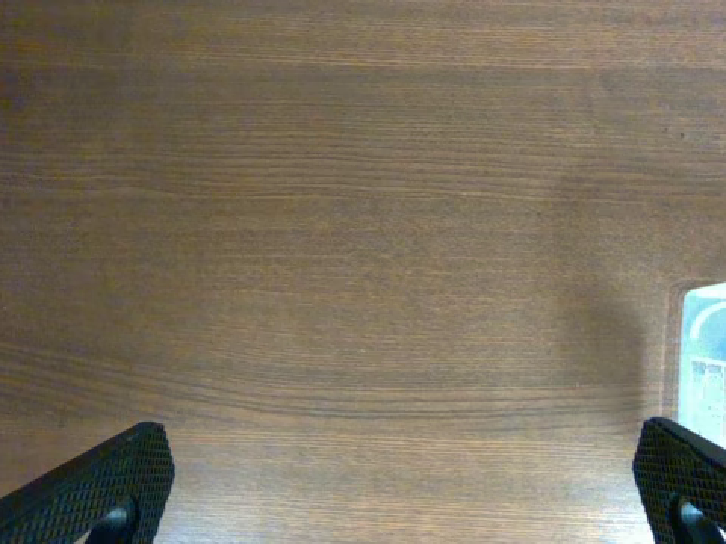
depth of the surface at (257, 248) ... 38.7 cm
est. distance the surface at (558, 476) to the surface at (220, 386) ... 25.9 cm
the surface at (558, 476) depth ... 34.1 cm
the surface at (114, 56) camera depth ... 41.8 cm
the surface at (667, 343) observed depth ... 33.9 cm
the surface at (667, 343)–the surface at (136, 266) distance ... 40.6 cm
